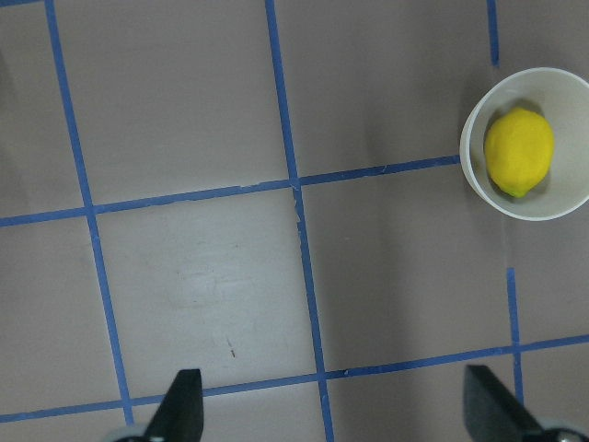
| claw alignment to the bowl @ (553, 92) (cm; count left and down as positive) | -25.6, -16.1 |
| end-effector offset to the lemon @ (520, 138) (cm; positive means left and down and forward) | -21.4, -11.2, 29.3 |
| fingertip advance needed to reach the bowl @ (553, 92) (cm) | 31.1 |
